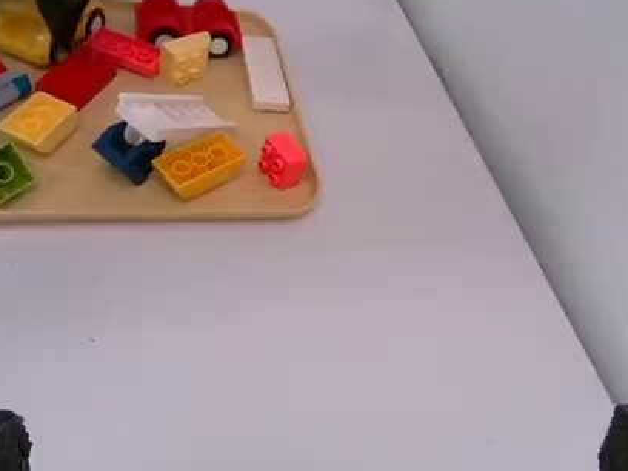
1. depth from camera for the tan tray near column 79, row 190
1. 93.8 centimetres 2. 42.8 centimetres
2.
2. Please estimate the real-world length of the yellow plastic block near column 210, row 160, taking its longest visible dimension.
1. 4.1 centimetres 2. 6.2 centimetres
2.
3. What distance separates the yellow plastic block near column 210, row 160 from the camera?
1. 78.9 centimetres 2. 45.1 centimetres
2.
